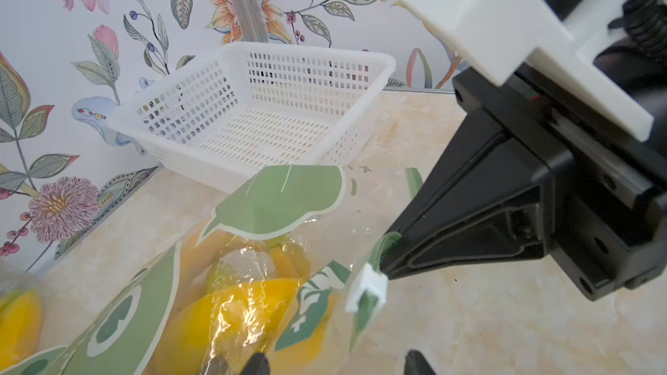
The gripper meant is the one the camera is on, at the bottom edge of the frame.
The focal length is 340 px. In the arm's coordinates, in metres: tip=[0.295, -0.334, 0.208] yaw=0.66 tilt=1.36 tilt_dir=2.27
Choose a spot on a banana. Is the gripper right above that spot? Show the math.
Banana: pixel (15, 335)
Going straight down, the gripper lands: below the image
Offset right in the image ~ -0.347 m
Offset up in the image ~ 0.125 m
Image right, in the arm's axes = (cos(yaw), sin(yaw)) = (cos(0.66), sin(0.66)) = (0.790, 0.613)
Image up, in the arm's axes = (-sin(yaw), cos(yaw)) = (-0.613, 0.790)
Move = offset right * image right + offset up * image up = -0.347 * (0.790, 0.613) + 0.125 * (-0.613, 0.790) = (-0.351, -0.114) m
Target = tip + move = (0.295, -0.334) + (-0.351, -0.114) = (-0.056, -0.448) m
Length of the move = sqrt((-0.351)**2 + (-0.114)**2) = 0.369 m
Lined up (within 0.02 m)? 0.369 >= 0.02, so no
